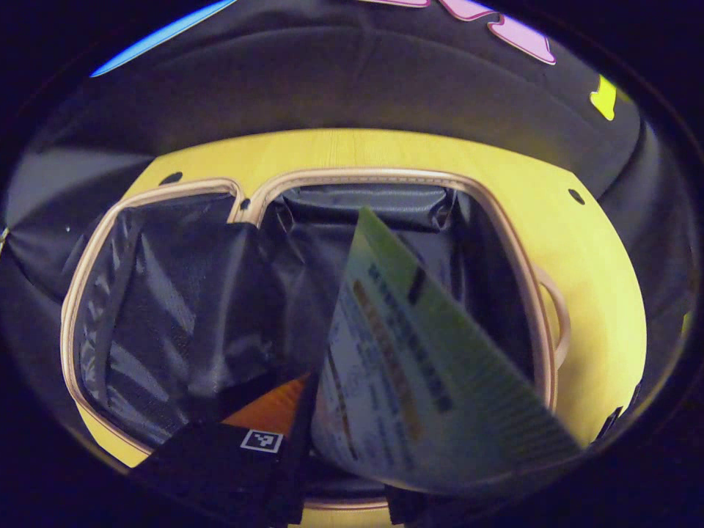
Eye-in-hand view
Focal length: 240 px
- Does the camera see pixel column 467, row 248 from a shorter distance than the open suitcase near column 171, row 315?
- No.
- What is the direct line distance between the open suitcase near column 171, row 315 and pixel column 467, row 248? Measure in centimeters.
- approx 28.6 cm
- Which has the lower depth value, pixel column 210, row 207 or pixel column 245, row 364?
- It's pixel column 245, row 364.
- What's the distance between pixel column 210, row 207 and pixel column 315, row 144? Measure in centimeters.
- roughly 24.9 cm
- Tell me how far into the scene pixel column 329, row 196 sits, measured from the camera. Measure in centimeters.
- 21.9 cm, roughly.
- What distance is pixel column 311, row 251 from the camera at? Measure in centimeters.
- I'd estimate 23.2 cm.
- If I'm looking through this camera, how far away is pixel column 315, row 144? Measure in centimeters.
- 36.1 cm from the camera.
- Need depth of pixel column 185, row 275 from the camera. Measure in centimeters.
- 16.6 cm or so.
